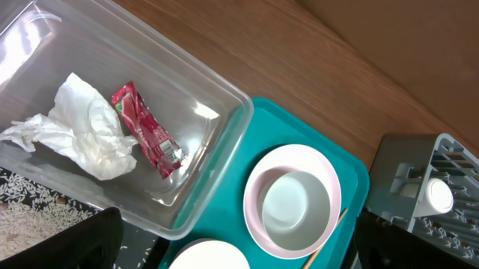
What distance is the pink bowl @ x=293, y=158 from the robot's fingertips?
13.2 inches
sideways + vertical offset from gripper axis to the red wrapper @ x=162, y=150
left: 4.3 inches and down: 3.8 inches
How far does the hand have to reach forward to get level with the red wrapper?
8.8 inches
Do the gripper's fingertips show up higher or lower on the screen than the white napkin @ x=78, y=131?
lower
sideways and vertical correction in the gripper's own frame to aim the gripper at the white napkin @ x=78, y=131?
left: 7.5 inches and down: 1.9 inches
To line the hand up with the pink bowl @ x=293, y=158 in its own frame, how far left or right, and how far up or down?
right: 3.6 inches and down: 5.8 inches
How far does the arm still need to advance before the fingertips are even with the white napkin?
7.3 inches
